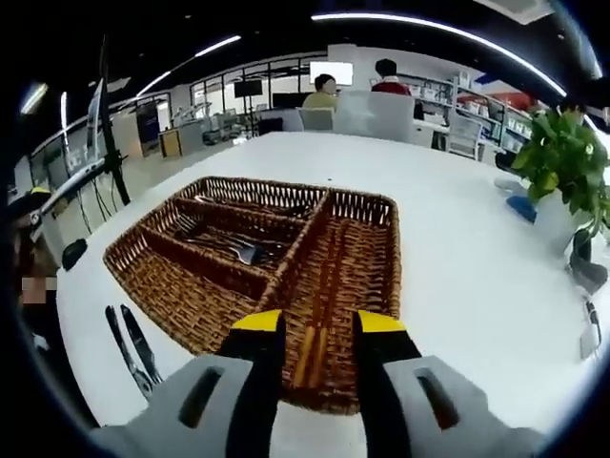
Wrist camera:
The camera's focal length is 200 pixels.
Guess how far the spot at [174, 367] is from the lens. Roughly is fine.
11cm
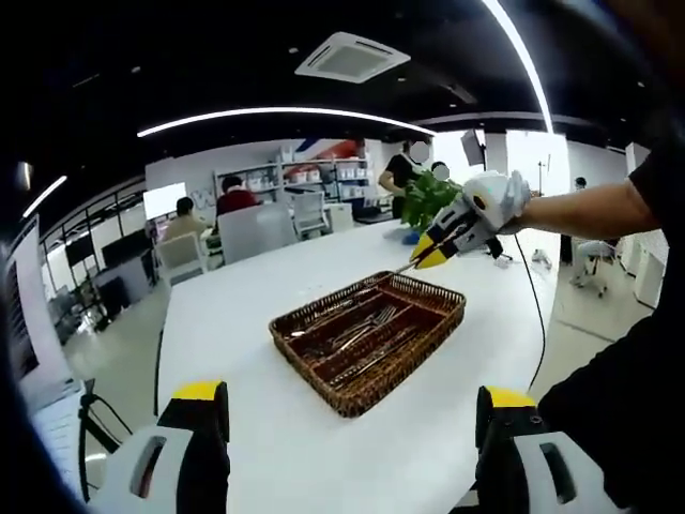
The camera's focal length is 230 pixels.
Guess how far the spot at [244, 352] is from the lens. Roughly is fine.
42cm
